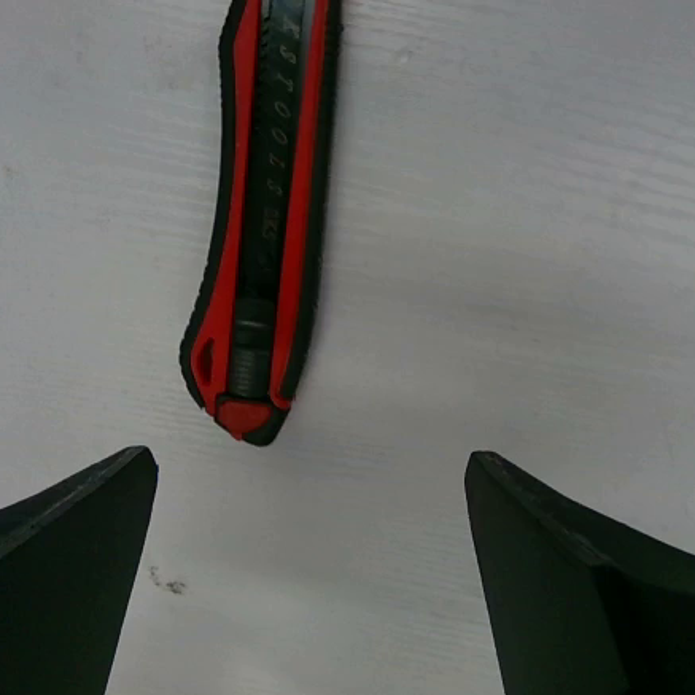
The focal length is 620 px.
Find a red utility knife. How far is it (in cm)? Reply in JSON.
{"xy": [250, 326], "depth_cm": 19.0}
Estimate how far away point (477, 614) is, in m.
0.24
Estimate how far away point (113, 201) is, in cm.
19.5
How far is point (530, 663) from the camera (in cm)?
10.1
